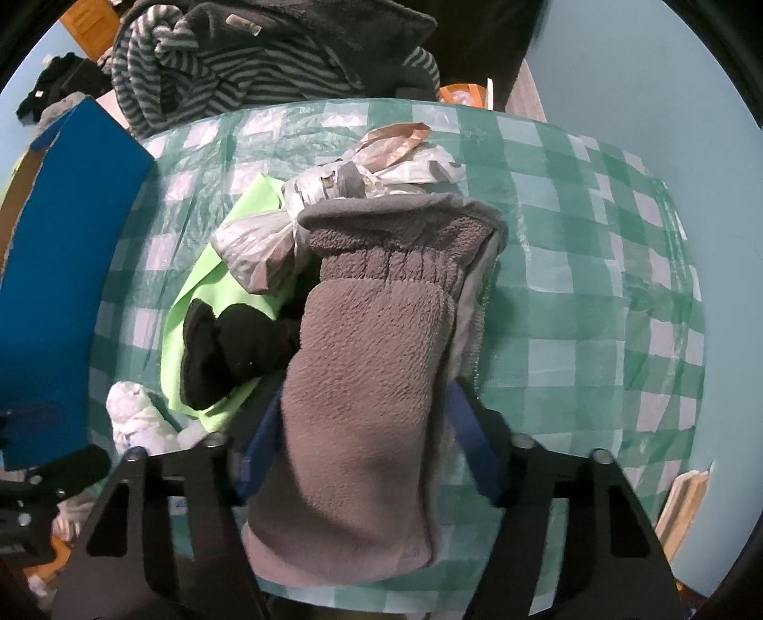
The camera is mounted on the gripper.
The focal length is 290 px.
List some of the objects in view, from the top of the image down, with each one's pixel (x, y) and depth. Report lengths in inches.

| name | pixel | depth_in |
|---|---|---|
| white plastic bag | [257, 250] | 4.9 |
| green fabric | [209, 281] | 6.7 |
| green fabric | [594, 330] | 5.9 |
| black rolled sock | [253, 345] | 5.1 |
| black rolled sock | [206, 378] | 4.8 |
| white rolled sock | [135, 421] | 5.0 |

